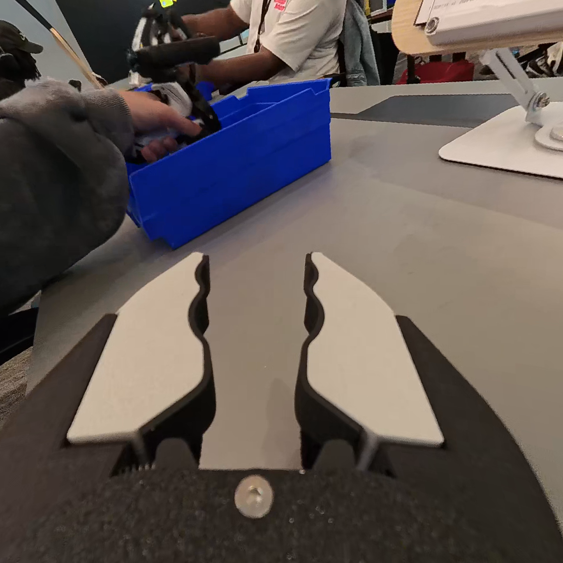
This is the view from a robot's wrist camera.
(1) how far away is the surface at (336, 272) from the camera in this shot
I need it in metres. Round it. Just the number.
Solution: 0.11
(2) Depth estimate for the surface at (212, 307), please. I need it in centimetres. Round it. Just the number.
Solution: 28
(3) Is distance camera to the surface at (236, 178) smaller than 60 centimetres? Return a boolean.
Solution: True
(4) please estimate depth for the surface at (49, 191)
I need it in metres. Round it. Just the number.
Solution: 0.30
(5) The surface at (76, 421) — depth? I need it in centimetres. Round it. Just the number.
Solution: 6
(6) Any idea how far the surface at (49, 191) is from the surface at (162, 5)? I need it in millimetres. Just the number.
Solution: 3781
